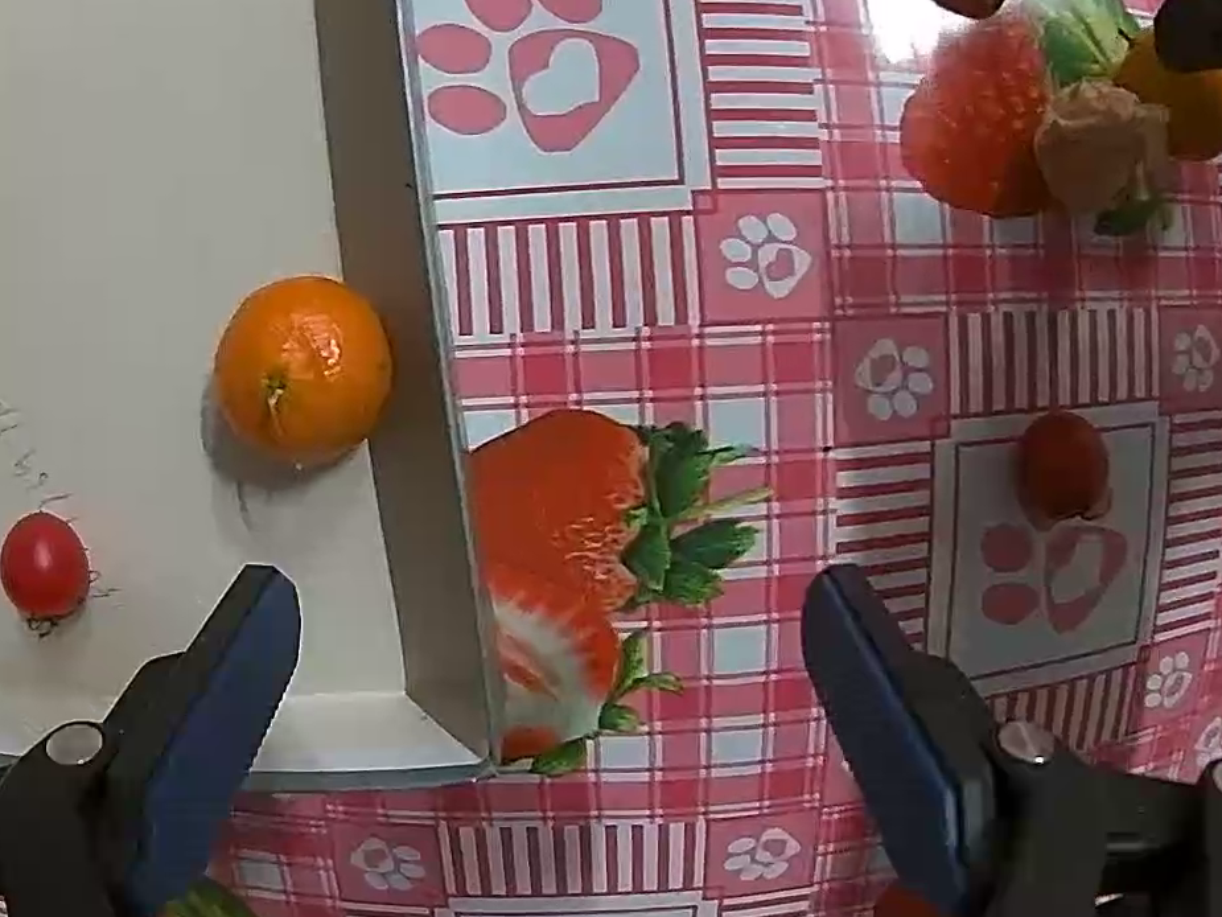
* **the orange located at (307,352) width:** 0.03 m.
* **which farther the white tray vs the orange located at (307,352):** The white tray.
